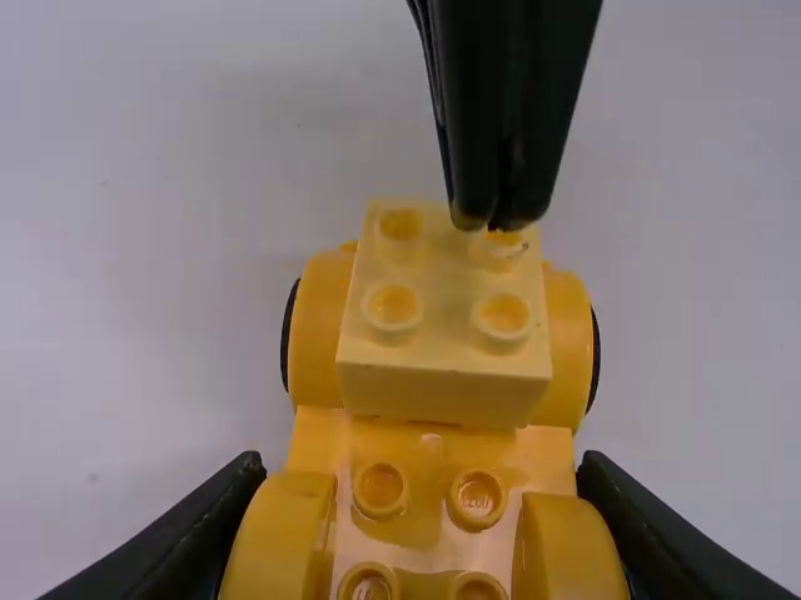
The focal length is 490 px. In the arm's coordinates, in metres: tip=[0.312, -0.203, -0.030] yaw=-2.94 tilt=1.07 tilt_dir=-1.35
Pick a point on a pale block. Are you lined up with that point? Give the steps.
Pale block: at (444, 391)
Spot straight below the gripper: (413, 481)
Error right in the image ≈ 0.005 m
Error up in the image ≈ 0.006 m
Image right, in the arm's axes = (cos(yaw), sin(yaw)) = (cos(-2.94), sin(-2.94)) = (-0.980, -0.200)
Image up, in the arm's axes = (-sin(yaw), cos(yaw)) = (0.200, -0.980)
Move = error right * image right + error up * image up = 0.005 * (-0.980, -0.200) + 0.006 * (0.200, -0.980) = (-0.004, -0.007) m
Goal = tip + move = (0.312, -0.203) + (-0.004, -0.007) = (0.308, -0.210) m
Distance to move = sqrt((-0.004)^2 + (-0.007)^2) = 0.008 m
Lined up (within 0.02 m)? 0.008 < 0.02, so yes
